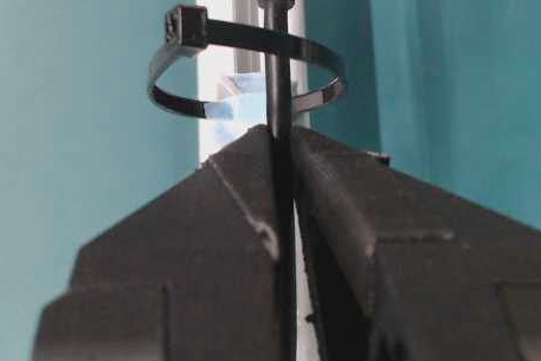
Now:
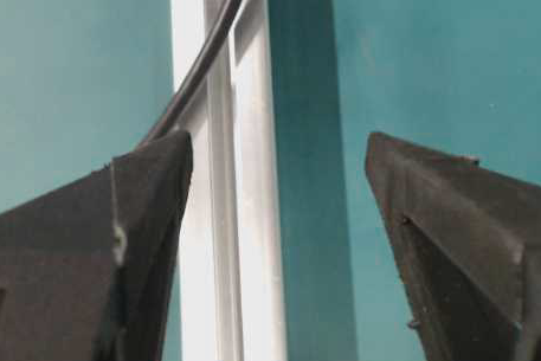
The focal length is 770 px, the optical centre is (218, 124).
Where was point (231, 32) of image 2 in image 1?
hidden
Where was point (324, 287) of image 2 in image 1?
out of view
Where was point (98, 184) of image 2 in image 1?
on the gripper
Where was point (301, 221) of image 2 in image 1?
out of view
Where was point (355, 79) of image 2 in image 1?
hidden
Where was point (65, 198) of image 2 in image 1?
on the gripper
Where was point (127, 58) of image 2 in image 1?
hidden
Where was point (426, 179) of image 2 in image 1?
on the gripper
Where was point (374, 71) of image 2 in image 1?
hidden
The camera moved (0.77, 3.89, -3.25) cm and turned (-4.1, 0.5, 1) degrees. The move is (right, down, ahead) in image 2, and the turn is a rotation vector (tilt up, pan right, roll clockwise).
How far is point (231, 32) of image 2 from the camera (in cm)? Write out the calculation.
Match in image 1: hidden, so can't triangulate
Depth by eye: about 23.5 cm
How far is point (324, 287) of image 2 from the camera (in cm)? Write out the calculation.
Match in image 1: out of view, so can't triangulate
Depth by eye: about 24.1 cm
